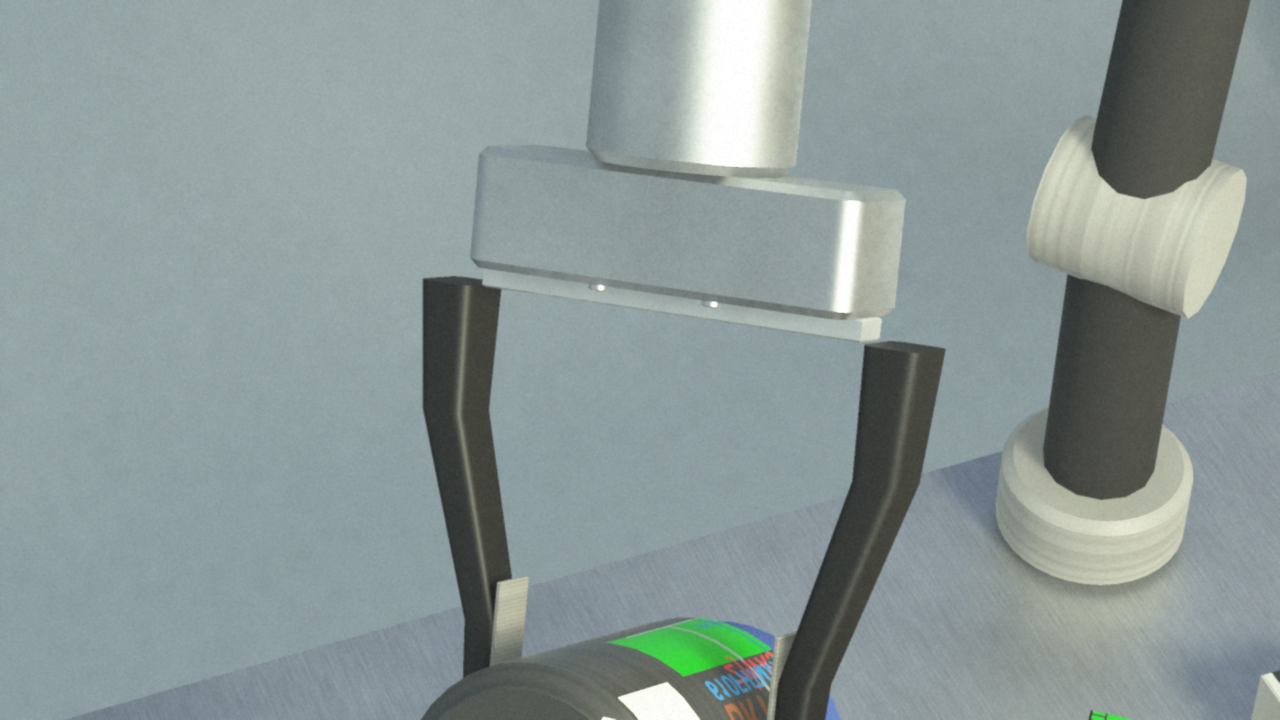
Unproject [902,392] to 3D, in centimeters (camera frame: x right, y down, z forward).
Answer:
(6.7, 0.8, 84.5)

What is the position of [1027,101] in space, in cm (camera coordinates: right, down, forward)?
(31.1, -20.8, 266.8)

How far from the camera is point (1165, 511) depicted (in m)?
1.26

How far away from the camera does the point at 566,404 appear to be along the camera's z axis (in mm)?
2406

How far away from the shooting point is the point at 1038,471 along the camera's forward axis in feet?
4.18

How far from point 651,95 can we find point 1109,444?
43.8cm

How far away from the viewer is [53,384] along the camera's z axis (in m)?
2.41

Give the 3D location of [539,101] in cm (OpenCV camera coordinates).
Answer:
(-8.0, -20.7, 265.9)

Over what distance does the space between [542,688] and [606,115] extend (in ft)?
0.49

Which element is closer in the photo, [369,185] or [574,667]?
[574,667]

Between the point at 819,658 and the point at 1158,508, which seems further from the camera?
the point at 1158,508

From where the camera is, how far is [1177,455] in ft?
4.21

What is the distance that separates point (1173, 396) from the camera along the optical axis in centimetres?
242.1

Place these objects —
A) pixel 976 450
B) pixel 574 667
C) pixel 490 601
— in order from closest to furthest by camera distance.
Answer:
pixel 574 667 < pixel 490 601 < pixel 976 450

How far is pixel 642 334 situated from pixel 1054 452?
3.961 ft

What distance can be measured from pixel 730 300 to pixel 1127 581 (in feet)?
1.51

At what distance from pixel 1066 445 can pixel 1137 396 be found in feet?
0.13

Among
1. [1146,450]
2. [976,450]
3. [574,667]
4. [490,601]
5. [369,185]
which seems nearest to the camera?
[574,667]

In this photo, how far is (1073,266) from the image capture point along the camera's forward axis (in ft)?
3.90

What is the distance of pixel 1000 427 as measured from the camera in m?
2.40

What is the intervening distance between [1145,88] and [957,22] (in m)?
1.61

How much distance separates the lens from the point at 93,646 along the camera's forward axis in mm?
2229

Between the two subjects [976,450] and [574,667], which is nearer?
[574,667]
